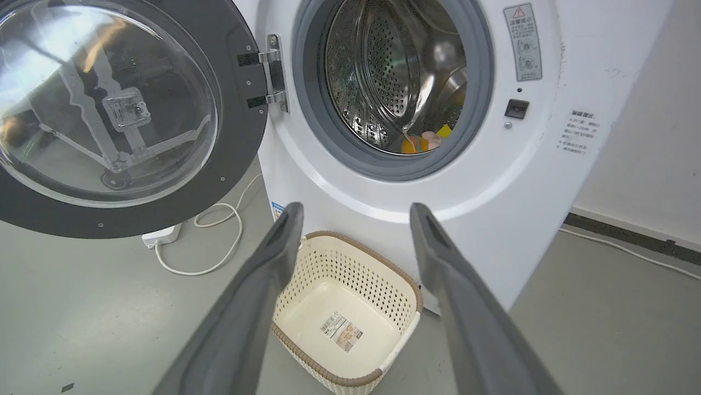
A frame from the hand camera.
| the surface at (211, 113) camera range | 452 mm |
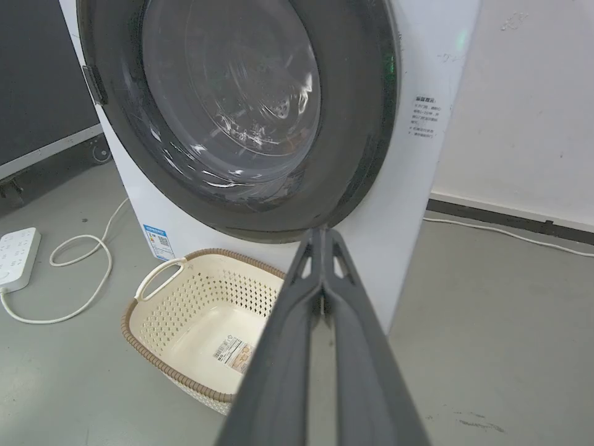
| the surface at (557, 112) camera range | 697 mm |
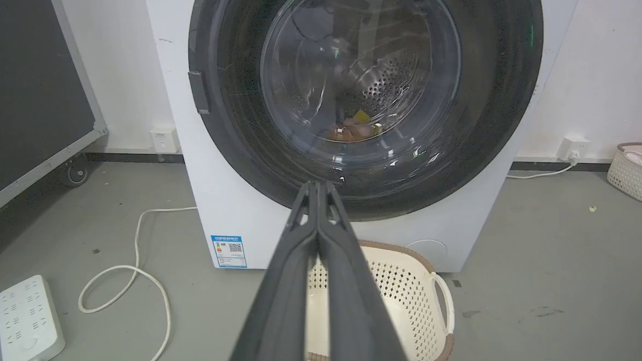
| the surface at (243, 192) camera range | 528 mm |
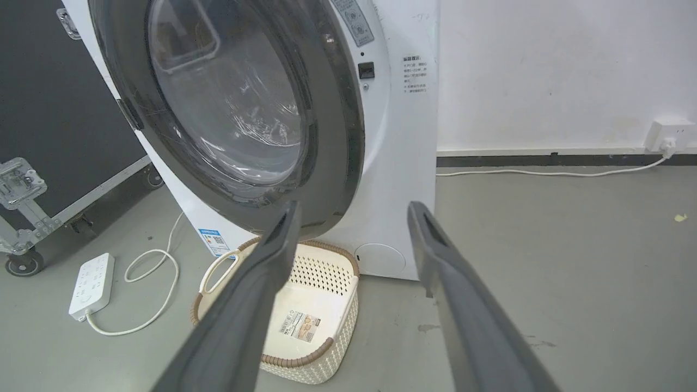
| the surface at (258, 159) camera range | 521 mm |
